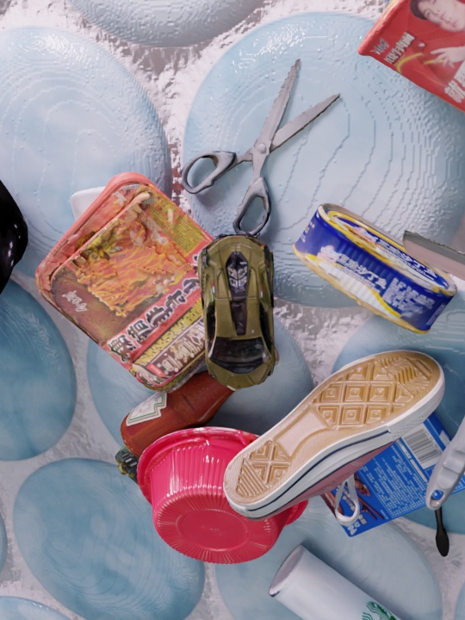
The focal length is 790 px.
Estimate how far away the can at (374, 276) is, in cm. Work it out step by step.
Opposite edges: (308, 223), (440, 314)
Real size ≈ 14.6 cm
Size in pixels = √((440 − 308)² + (314 − 223)²) = 160 px
Distance = focal length × real size ÷ size in pixels = 790 × 14.6 ÷ 160 = 72.1 cm
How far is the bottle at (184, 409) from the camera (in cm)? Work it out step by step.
Opposite edges: (123, 442), (234, 388)
Real size ≈ 13.3 cm
Size in pixels = √((234 − 123)² + (442 − 388)²) = 123 px
Distance = focal length × real size ÷ size in pixels = 790 × 13.3 ÷ 123 = 85.4 cm
